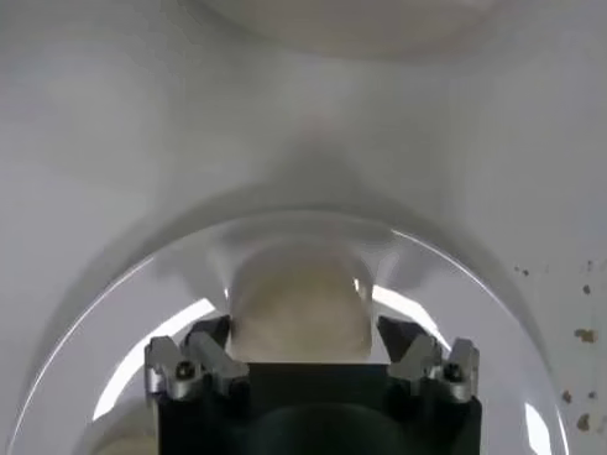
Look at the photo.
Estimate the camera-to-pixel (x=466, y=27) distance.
10.6 in.

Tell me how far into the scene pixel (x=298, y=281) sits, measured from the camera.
9.3 in.

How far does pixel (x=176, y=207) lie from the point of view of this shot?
9.5 in.

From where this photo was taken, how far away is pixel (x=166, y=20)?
9.6 in.

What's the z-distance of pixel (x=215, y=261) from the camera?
8.7 in.

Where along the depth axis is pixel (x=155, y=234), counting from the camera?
9.4 in.

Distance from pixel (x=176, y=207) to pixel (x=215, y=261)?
1.8 in.

